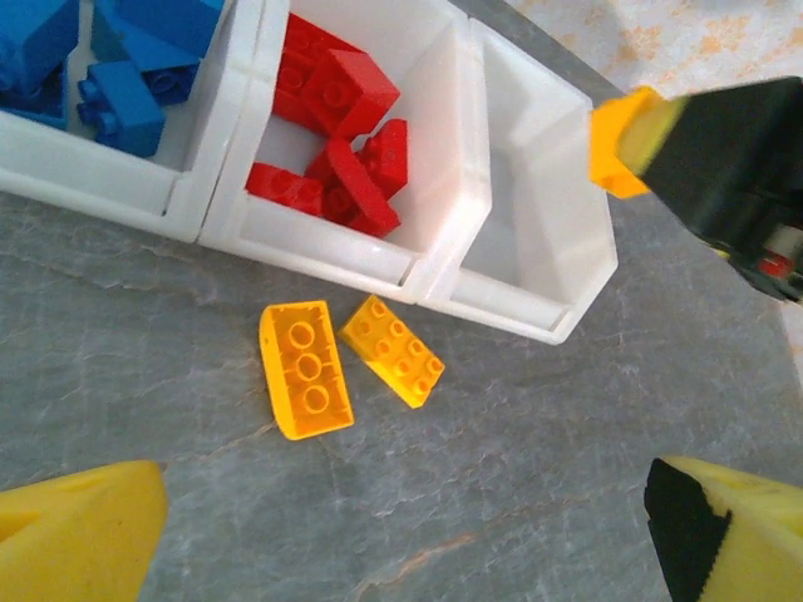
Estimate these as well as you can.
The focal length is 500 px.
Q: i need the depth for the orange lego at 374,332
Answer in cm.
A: 28.0
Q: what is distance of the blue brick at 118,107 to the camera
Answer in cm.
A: 21.3
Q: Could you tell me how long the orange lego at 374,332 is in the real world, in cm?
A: 6.2
